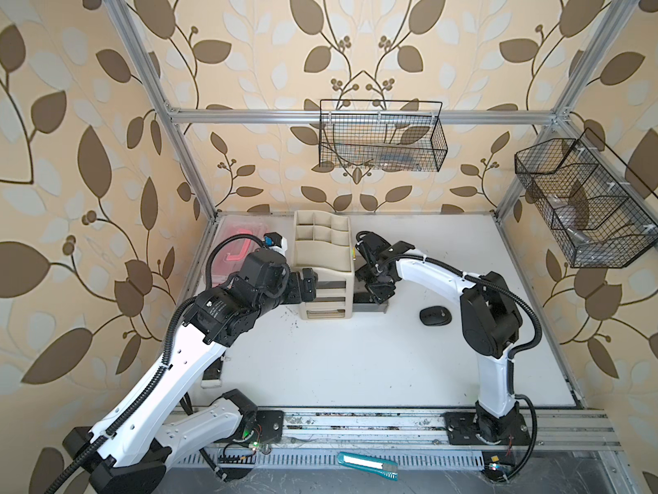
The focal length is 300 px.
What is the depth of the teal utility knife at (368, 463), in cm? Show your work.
Actual size ≈ 14.1 cm
Edge pixels: (337, 454), (398, 472)
Size in pixels = sqrt((398 - 337)^2 + (472 - 454)^2) = 64 px
Distance from the camera = focal length * actual size / size in pixels = 300 * 14.1 / 64 = 66.1 cm
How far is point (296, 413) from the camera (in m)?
0.782
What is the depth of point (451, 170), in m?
1.101
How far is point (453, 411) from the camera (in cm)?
77.9
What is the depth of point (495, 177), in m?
1.131
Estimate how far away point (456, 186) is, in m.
1.171
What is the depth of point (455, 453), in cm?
71.7
